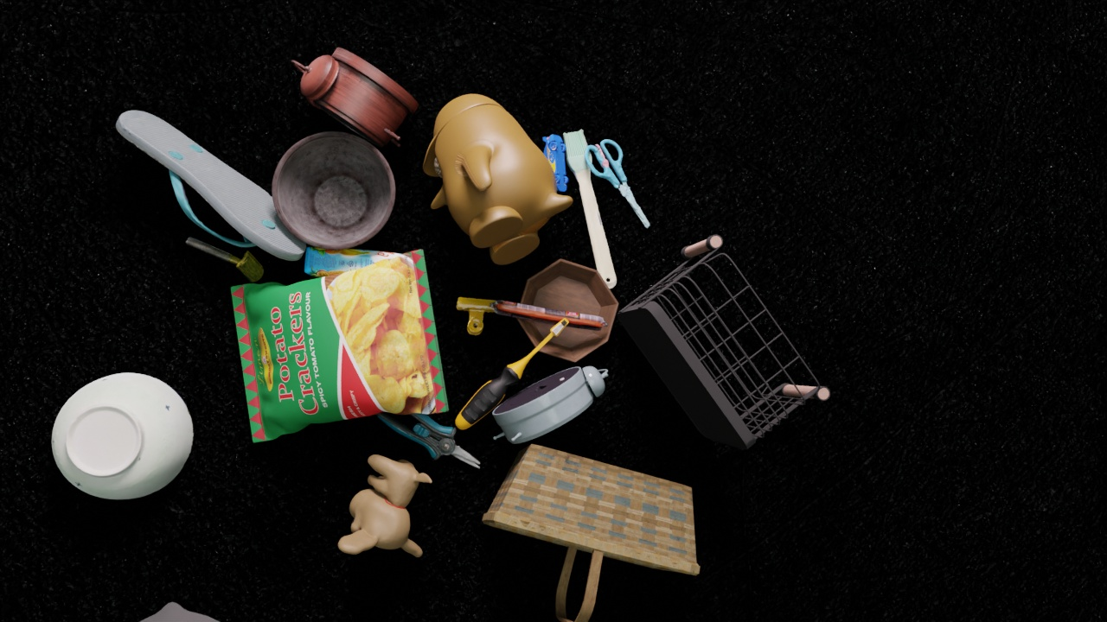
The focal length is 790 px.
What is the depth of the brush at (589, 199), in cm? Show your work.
Opposite edges: (574, 131), (608, 288)
True span parallel to the image plane ~ 21.5 cm
Apparent span = sqrt((608 - 574)**2 + (288 - 131)**2) = 161 px
Depth = focal length * true span / apparent span = 790 * 21.5 / 161 = 105.5 cm
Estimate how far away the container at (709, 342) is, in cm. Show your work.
Opposite edges: (663, 276), (770, 430)
True span parallel to the image plane ~ 23.3 cm
Apparent span = sqrt((770 - 663)**2 + (430 - 276)**2) = 188 px
Depth = focal length * true span / apparent span = 790 * 23.3 / 188 = 97.9 cm
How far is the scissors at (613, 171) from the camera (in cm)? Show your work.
Opposite edges: (611, 139), (646, 228)
True span parallel to the image plane ~ 12.9 cm
Apparent span = sqrt((646 - 611)**2 + (228 - 139)**2) = 96 px
Depth = focal length * true span / apparent span = 790 * 12.9 / 96 = 106.2 cm
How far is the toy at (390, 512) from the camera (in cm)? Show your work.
Opposite edges: (384, 456), (384, 549)
True span parallel to the image plane ~ 11.3 cm
Apparent span = 549 - 456 = 93 px
Depth = focal length * true span / apparent span = 790 * 11.3 / 93 = 96.0 cm
